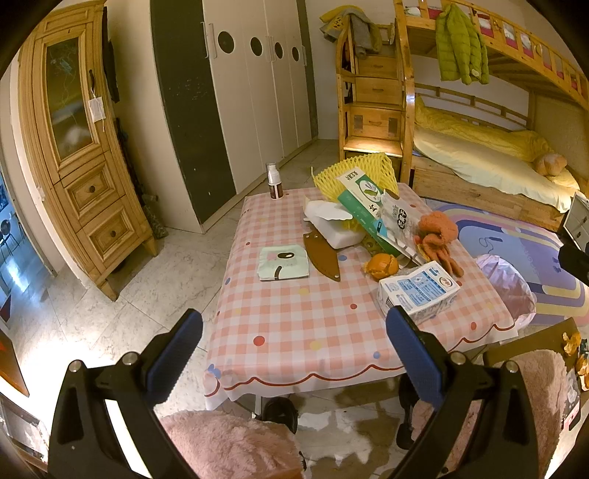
Tell me which of the surface at (257, 258) and the surface at (227, 65) sits nearer to the lens.
=> surface at (257, 258)
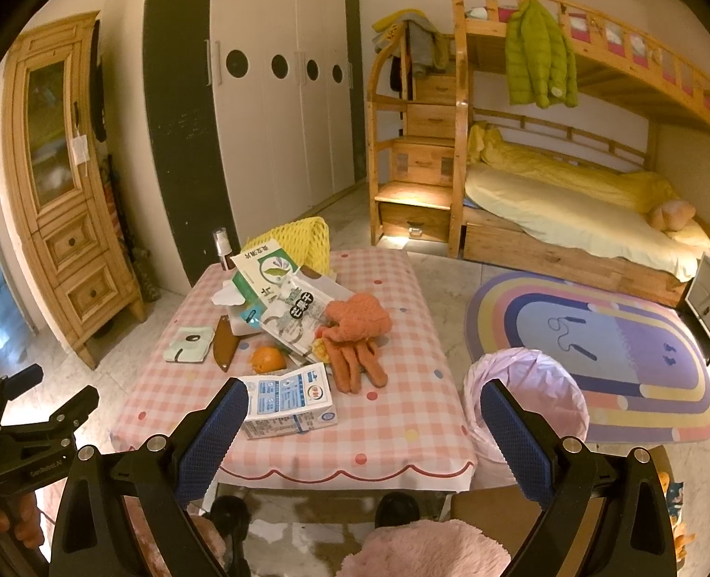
Tell me which of the surface at (143, 256) and the surface at (211, 450) sits nearer to the lens.
=> surface at (211, 450)
